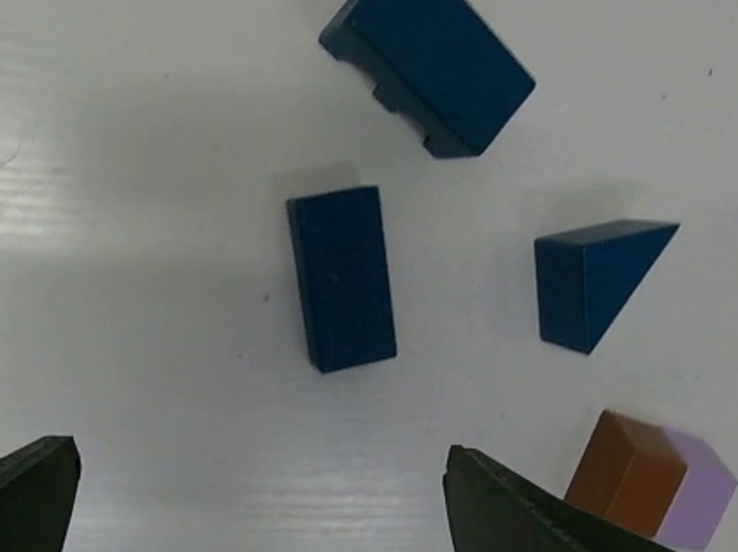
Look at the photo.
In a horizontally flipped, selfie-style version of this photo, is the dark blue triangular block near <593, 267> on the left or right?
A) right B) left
B) left
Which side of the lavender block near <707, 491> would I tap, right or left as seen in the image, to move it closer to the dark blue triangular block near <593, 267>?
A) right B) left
A) right
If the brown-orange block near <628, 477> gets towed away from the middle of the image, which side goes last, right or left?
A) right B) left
B) left
